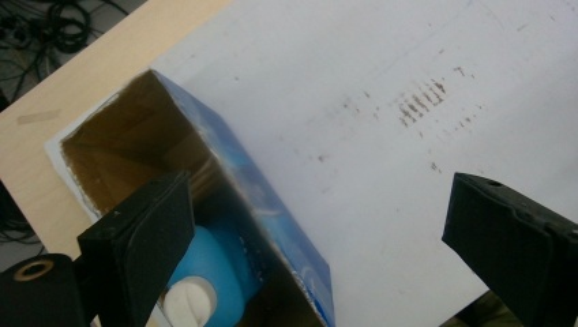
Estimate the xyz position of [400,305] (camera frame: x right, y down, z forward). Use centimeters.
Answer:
(14.1, 17.9, 36.8)

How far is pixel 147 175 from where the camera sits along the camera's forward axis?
1.071 ft

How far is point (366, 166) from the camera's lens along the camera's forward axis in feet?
1.247

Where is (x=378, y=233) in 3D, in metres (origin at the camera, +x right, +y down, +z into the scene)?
(0.115, 0.090, 0.374)

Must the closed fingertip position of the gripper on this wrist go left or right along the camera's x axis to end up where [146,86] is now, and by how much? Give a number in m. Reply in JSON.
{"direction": "left", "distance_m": 0.131}

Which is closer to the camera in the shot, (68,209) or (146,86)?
(146,86)

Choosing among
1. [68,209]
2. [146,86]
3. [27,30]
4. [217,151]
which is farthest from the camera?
[27,30]

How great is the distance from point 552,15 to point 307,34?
0.315 meters

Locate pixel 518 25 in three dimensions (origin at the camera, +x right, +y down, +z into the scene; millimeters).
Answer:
(299, -179, 379)

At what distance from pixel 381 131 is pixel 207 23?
0.906ft

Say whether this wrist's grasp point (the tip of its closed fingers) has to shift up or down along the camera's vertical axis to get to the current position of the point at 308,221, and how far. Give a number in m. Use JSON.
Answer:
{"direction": "down", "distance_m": 0.068}

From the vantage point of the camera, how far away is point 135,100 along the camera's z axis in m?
0.257

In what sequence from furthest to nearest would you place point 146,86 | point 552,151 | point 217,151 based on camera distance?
point 552,151, point 146,86, point 217,151

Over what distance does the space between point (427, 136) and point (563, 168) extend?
17.1cm

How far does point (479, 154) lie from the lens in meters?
0.373

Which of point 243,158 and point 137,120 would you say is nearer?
point 137,120

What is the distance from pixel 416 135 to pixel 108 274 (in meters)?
0.382

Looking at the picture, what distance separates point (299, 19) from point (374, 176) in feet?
0.761

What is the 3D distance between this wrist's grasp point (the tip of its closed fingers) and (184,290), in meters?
0.135

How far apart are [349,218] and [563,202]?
0.869 ft

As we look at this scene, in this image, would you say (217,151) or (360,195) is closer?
(217,151)

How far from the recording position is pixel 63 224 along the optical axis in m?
0.407

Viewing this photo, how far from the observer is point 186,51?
404mm

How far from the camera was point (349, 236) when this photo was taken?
0.376 metres

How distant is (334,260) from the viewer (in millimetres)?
375

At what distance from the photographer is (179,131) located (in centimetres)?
35.9

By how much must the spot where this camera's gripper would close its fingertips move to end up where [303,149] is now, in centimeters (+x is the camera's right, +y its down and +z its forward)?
(0.9, -2.5, 27.4)
